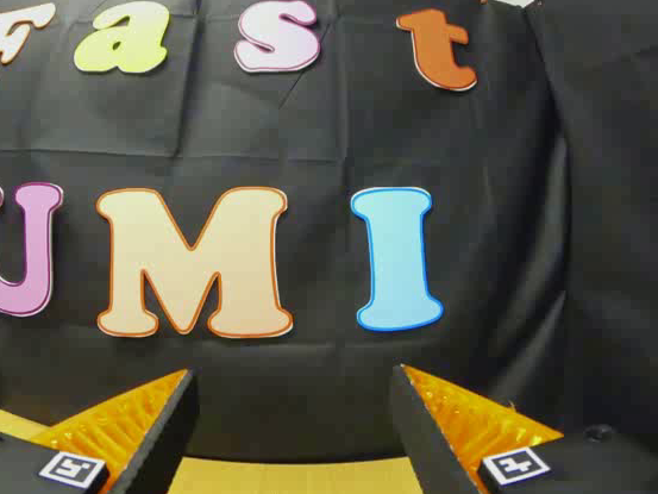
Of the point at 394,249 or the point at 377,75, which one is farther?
the point at 377,75

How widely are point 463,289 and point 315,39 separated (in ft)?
2.367

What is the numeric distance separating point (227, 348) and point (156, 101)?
0.569 meters

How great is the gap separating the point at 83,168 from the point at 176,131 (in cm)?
20.6

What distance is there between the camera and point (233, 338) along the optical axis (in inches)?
25.93

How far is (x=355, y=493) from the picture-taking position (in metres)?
0.557

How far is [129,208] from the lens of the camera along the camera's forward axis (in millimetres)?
630

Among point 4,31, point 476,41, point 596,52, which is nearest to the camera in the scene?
point 4,31

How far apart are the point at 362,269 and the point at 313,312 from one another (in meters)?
0.127

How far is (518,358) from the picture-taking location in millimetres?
724

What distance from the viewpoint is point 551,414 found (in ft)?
2.297

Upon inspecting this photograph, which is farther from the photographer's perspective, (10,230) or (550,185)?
(550,185)

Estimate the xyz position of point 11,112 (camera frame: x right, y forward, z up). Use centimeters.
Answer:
(-66.6, 54.4, 29.9)

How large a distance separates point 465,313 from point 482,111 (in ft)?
1.801

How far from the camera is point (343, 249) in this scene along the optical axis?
28.18 inches

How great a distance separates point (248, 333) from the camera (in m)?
0.663

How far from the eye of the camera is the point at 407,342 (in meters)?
0.700

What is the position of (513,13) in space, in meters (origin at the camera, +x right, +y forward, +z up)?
(0.686, 0.995, 0.903)

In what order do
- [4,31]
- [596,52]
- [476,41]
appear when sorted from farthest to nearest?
1. [476,41]
2. [596,52]
3. [4,31]

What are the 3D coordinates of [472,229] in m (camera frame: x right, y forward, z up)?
(0.297, 0.746, 0.036)

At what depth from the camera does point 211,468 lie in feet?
2.053

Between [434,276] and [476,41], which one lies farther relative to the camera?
[476,41]

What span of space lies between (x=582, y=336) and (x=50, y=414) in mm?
1149
